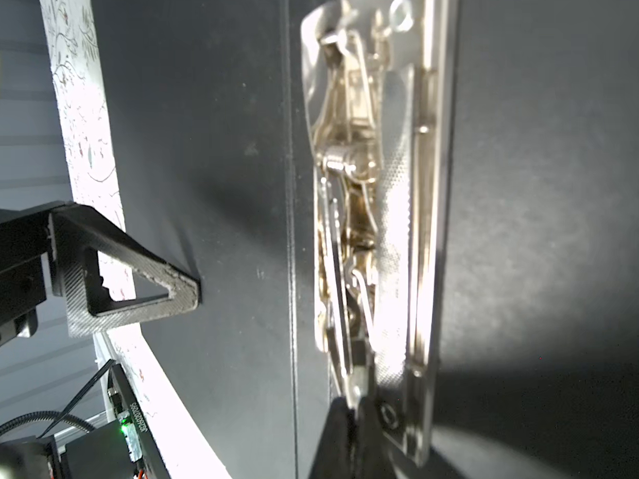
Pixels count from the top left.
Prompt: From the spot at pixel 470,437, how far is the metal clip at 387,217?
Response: Approx. 4.9 cm

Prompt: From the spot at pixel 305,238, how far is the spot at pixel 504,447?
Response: Approx. 6.8 cm

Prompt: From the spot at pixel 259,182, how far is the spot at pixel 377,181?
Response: Approx. 5.2 cm

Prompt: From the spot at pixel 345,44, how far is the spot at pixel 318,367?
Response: Approx. 8.9 cm

